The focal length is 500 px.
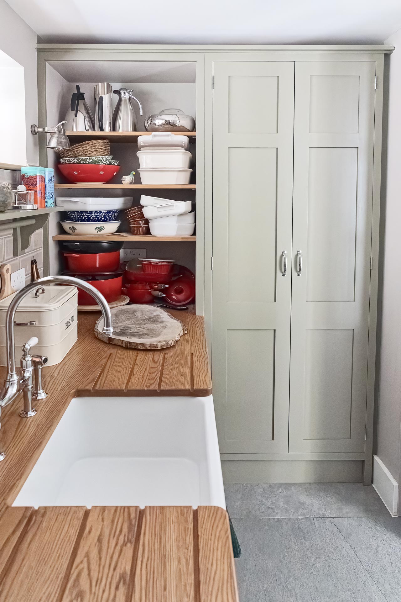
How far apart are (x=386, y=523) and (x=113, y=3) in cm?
261

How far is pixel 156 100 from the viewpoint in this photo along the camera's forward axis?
2850 mm

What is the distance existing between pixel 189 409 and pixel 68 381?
1.34 feet

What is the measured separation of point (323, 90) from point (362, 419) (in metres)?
1.73

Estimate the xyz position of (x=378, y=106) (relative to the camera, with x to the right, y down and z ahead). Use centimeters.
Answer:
(89, -97, 253)

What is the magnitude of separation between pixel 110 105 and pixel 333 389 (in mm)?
1892

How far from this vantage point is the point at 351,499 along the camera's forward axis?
2.62 m

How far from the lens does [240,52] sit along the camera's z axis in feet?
8.10

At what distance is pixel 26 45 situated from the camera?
2.29 m

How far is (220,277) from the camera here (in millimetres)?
2613

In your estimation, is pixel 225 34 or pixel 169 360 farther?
pixel 225 34

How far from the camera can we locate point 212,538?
913 mm

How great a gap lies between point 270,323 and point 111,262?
89 cm

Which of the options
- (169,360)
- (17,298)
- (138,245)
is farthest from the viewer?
(138,245)

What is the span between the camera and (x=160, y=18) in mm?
2217

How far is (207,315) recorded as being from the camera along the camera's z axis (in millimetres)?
2643

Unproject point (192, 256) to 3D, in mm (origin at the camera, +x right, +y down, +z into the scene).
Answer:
(-49, -264, 2969)

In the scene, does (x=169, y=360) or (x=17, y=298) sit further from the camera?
(x=169, y=360)

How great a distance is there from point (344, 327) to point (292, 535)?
3.47ft

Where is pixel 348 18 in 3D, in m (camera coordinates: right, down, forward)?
(0.65, -1.25, 2.23)

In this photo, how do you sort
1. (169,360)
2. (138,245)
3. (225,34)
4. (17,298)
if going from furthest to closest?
(138,245)
(225,34)
(169,360)
(17,298)

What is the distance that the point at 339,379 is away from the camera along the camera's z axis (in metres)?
2.72
